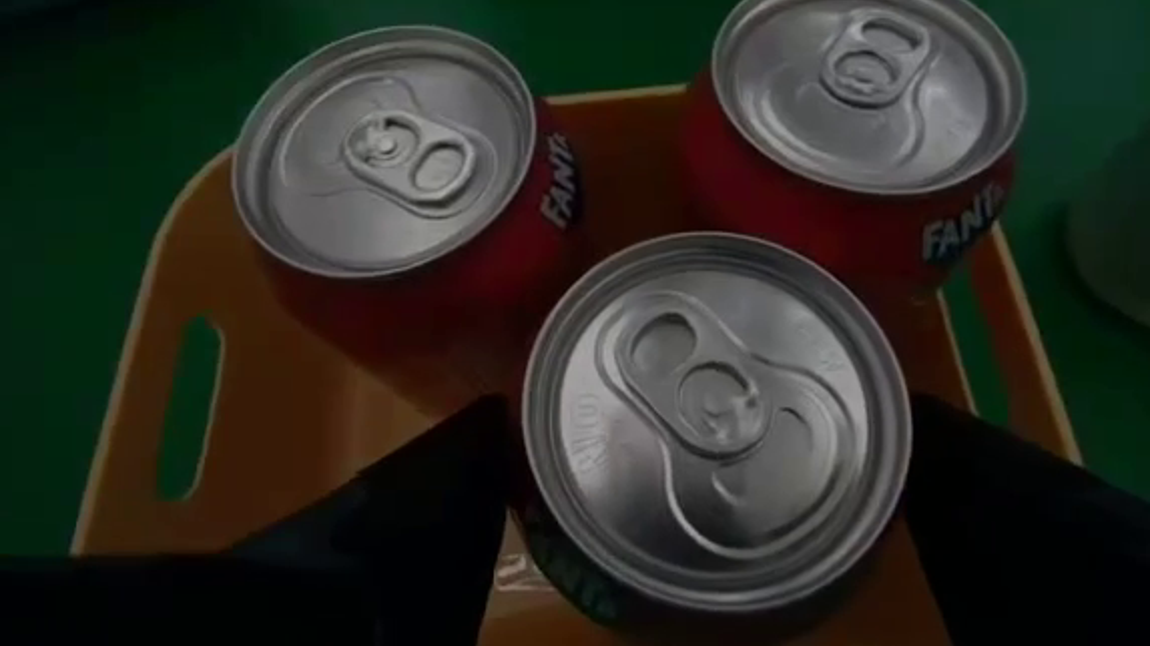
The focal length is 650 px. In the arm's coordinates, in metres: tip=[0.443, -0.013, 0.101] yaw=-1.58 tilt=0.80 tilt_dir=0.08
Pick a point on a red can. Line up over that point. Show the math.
Red can: at (717, 428)
Spot straight below the gripper: (690, 419)
Offset right in the picture ≈ 0.003 m
Offset up in the picture ≈ -0.009 m
Picture right, in the arm's axes = (cos(yaw), sin(yaw)) = (cos(-1.58), sin(-1.58)) = (-0.009, -1.000)
Picture up, in the arm's axes = (-sin(yaw), cos(yaw)) = (1.000, -0.009)
Move = offset right · picture right + offset up · picture up = 0.003 · (-0.009, -1.000) + (-0.009) · (1.000, -0.009) = (-0.009, -0.003) m
Goal = tip + move = (0.443, -0.013) + (-0.009, -0.003) = (0.434, -0.016) m
Length of the move = √((-0.009)² + (-0.003)²) = 0.009 m
Lined up before the move (within 0.02 m)? 0.009 < 0.02, so yes
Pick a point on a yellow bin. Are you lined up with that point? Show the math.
Yellow bin: at (143, 426)
Spot straight below the gripper: (690, 419)
Offset right in the picture ≈ -0.130 m
Offset up in the picture ≈ 0.010 m
Picture right, in the arm's axes = (cos(yaw), sin(yaw)) = (cos(-1.58), sin(-1.58)) = (-0.009, -1.000)
Picture up, in the arm's axes = (-sin(yaw), cos(yaw)) = (1.000, -0.009)
Move = offset right · picture right + offset up · picture up = -0.130 · (-0.009, -1.000) + 0.010 · (1.000, -0.009) = (0.011, 0.130) m
Goal = tip + move = (0.443, -0.013) + (0.011, 0.130) = (0.454, 0.117) m
Length of the move = √(0.011² + 0.130²) = 0.130 m
Lined up (within 0.02 m)? 0.130 ≥ 0.02, so no
